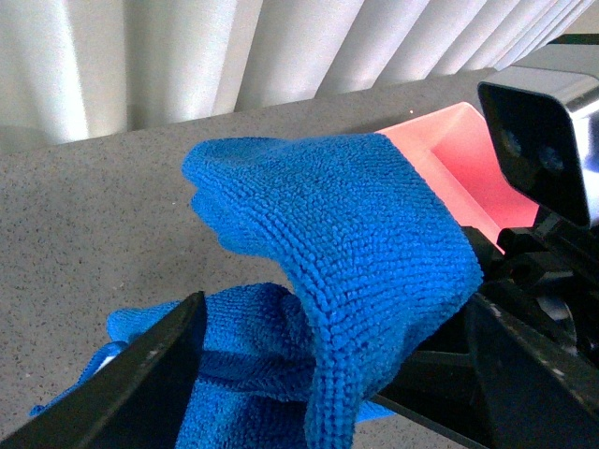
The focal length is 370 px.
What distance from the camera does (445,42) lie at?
0.692 m

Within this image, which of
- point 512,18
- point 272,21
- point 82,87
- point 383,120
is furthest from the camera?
point 512,18

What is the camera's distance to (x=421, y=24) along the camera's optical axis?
0.629 meters

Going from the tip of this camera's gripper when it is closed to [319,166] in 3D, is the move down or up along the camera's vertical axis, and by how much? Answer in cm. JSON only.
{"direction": "up", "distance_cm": 4.1}

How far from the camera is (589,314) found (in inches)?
4.96

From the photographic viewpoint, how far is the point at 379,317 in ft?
0.271

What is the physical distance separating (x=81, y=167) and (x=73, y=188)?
30mm

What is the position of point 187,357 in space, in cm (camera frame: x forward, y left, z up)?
(8.6, 2.6, -2.9)

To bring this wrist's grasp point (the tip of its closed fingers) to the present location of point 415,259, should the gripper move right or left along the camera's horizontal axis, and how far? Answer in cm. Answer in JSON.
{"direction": "right", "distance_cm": 2.0}

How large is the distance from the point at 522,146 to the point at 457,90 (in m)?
0.818

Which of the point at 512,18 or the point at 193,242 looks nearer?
the point at 193,242

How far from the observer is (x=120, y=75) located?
15.89 inches

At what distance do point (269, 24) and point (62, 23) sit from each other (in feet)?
0.815

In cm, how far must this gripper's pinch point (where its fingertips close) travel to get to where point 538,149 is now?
7.5

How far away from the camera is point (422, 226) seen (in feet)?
0.332

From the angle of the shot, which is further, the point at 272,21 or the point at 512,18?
the point at 512,18

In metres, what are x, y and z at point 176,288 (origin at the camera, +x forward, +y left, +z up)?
(0.377, 0.125, -0.059)

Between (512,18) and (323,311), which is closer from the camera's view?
(323,311)

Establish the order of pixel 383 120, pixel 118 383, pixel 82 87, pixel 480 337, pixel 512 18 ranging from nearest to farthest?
pixel 118 383, pixel 480 337, pixel 82 87, pixel 383 120, pixel 512 18

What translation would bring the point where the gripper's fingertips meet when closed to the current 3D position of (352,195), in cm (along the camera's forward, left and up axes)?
(0.1, -0.6, 3.1)

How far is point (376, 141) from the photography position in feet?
0.409

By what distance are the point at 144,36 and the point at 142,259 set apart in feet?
0.801

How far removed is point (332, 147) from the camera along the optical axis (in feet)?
0.402

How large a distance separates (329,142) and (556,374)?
0.088 m

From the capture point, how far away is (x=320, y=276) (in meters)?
0.080

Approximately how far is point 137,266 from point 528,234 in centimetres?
34.4

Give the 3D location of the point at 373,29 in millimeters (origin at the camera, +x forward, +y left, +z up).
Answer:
(563, -113, 305)
